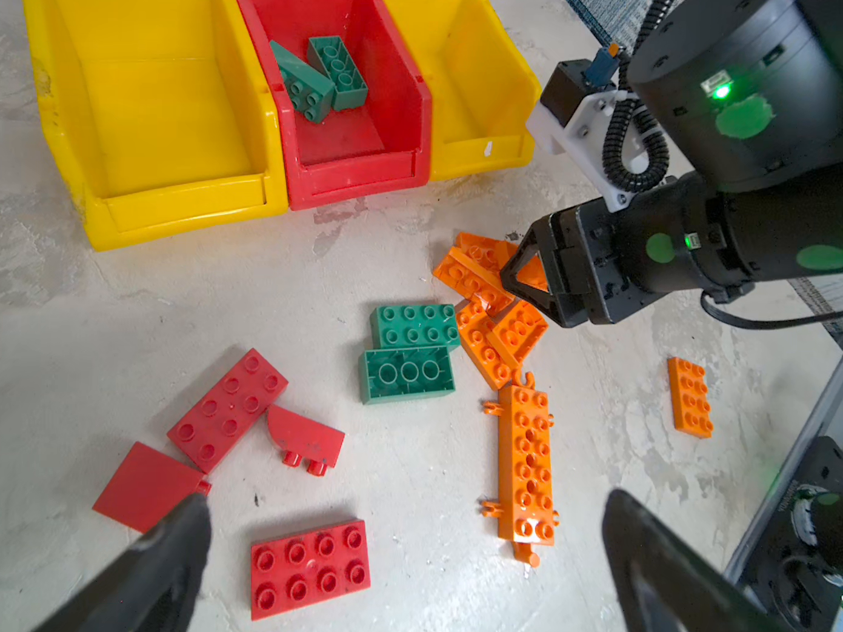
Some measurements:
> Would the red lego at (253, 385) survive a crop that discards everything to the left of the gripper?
No.
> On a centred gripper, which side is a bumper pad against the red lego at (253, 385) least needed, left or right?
Right.
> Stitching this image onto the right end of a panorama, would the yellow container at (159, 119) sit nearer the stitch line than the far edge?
Yes.
